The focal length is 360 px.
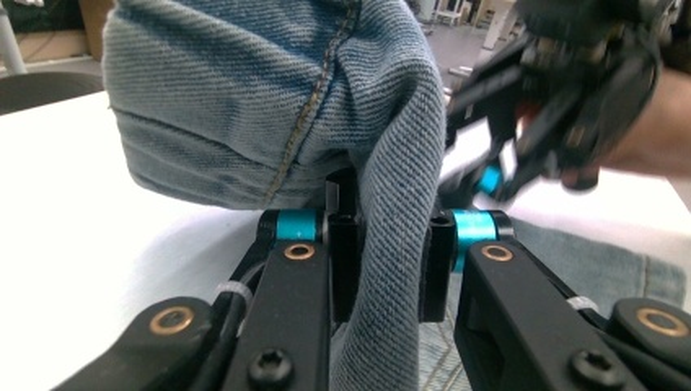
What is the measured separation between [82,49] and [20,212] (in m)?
2.622

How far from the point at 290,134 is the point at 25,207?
200 mm

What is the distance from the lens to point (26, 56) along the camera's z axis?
194.7cm

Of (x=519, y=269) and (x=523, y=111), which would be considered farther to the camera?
(x=523, y=111)

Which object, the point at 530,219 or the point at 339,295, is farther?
the point at 530,219

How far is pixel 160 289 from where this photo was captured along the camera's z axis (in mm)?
171

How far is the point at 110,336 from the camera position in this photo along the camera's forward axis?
0.148 meters

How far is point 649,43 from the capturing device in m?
0.162

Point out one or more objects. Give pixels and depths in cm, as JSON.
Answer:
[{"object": "denim", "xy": [246, 98], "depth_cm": 8.7}]

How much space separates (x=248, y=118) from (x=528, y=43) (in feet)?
0.608

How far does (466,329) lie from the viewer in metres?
0.079

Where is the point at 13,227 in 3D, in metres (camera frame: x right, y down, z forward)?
(-0.176, 0.017, 0.186)

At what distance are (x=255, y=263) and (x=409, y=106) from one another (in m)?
0.050

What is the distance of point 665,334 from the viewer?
0.179 feet

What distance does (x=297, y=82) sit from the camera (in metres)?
0.085

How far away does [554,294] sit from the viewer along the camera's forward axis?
0.204ft

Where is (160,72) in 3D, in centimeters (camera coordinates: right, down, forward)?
(-4.5, -3.0, 8.6)

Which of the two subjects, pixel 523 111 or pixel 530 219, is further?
pixel 530 219
